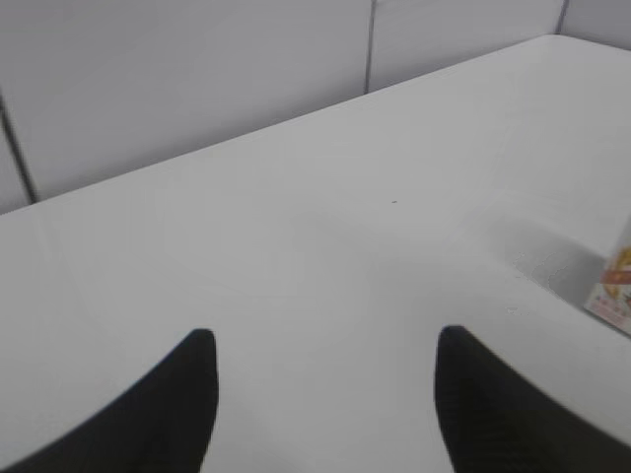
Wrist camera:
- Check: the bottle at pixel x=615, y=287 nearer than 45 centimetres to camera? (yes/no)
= Yes.
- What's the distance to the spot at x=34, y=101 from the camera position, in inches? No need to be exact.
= 16
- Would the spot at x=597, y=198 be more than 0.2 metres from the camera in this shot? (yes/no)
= Yes.
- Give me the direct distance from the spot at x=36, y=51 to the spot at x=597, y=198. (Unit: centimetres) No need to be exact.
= 50
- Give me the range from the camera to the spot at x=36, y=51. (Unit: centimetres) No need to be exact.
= 39
